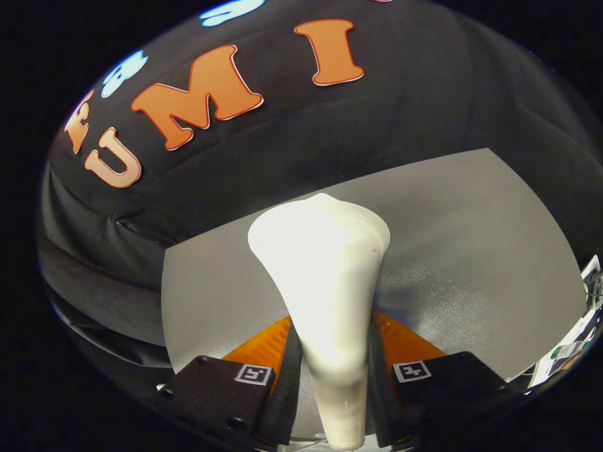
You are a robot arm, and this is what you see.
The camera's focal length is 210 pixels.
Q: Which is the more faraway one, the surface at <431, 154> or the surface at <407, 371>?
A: the surface at <431, 154>
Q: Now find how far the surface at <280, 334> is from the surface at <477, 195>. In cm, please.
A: 24.2cm
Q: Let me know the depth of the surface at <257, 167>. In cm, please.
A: 77.7cm
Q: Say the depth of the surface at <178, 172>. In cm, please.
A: 71.1cm
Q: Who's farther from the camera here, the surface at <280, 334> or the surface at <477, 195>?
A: the surface at <477, 195>
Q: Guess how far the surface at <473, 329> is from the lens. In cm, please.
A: 10.2cm
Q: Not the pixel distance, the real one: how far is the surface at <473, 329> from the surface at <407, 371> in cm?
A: 11.5cm
